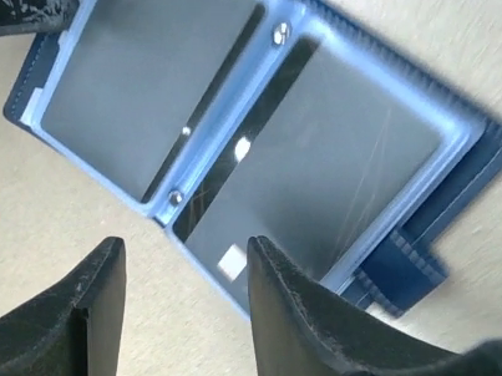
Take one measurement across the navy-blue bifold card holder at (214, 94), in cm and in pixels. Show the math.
Real size ~ 15.0 cm
Edge pixels: (76, 13), (442, 264)
Apparent size = sqrt((442 - 76)**2 + (264 - 13)**2) = 444 px
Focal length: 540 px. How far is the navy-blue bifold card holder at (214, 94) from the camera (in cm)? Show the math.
Depth = focal length * real size / apparent size = 540 * 15.0 / 444 = 18.2 cm
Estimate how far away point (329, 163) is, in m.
0.164
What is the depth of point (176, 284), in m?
0.221
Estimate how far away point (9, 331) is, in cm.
8.2
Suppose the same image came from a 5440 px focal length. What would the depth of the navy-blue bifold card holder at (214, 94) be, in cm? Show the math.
Depth = focal length * real size / apparent size = 5440 * 15.0 / 444 = 183.8 cm
